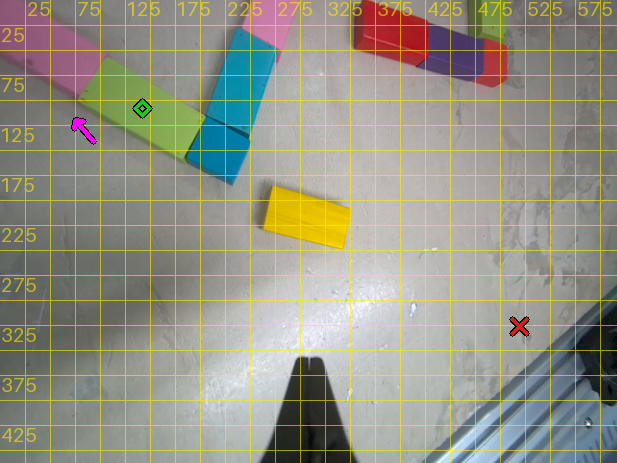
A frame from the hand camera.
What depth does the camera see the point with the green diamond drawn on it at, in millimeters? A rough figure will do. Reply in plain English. Seen from the camera, the point with the green diamond drawn on it lies at a depth of 149mm.
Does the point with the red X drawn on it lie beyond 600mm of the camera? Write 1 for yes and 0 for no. 0
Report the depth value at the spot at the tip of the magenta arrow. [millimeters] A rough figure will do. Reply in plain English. The spot at the tip of the magenta arrow lies at roughly 152mm from the camera.
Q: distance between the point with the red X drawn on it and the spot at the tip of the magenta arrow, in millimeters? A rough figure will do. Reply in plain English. The distance from the point with the red X drawn on it to the spot at the tip of the magenta arrow is 384mm.
